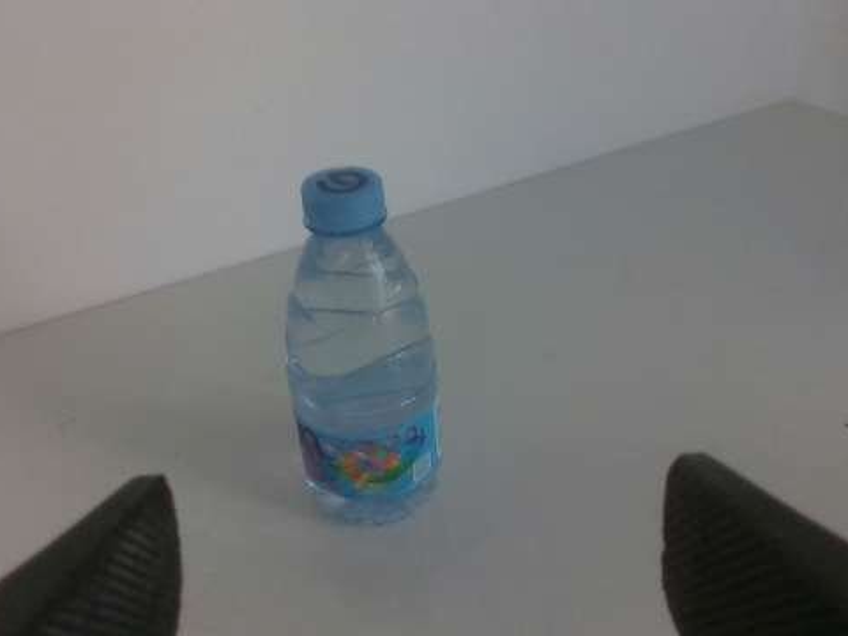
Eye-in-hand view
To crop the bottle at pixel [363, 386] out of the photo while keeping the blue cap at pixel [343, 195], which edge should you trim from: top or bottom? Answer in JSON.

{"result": "bottom"}

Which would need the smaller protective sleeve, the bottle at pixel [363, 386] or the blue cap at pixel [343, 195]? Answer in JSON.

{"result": "the blue cap"}

